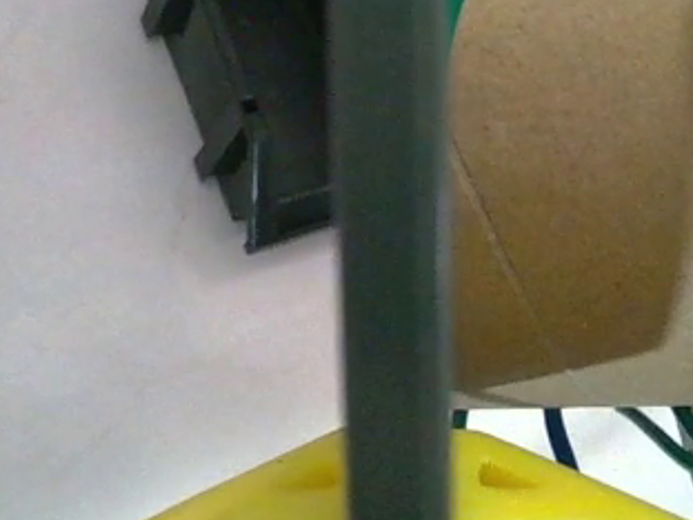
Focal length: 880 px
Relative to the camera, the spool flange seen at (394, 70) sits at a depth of 4.1 centimetres.
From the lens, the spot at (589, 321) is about 11.4 centimetres away.
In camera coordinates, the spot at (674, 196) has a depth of 10.6 centimetres.
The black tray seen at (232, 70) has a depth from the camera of 41.3 centimetres.
